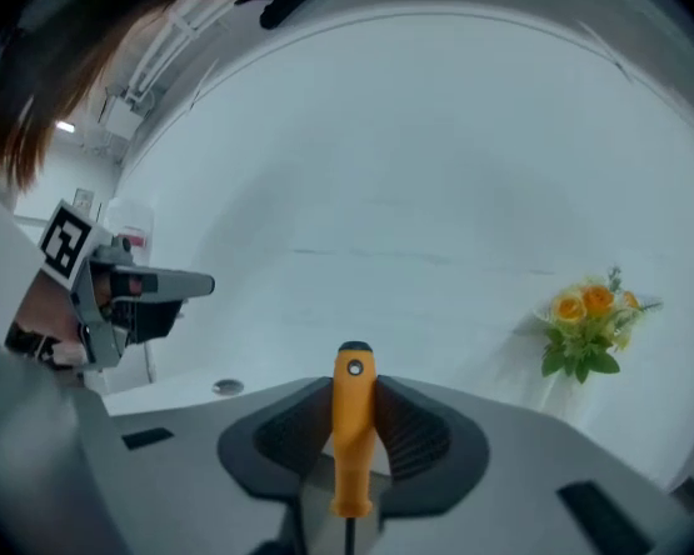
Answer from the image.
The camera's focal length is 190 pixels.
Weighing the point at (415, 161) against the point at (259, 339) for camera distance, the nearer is the point at (415, 161).
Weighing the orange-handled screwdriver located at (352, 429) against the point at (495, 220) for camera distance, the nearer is the orange-handled screwdriver located at (352, 429).
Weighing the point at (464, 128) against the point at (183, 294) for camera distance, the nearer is the point at (183, 294).
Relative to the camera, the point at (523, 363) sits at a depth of 10 inches.
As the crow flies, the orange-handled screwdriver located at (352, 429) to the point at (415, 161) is 17 inches.
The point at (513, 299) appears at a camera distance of 10 inches.
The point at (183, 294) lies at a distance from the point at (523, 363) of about 20 inches.
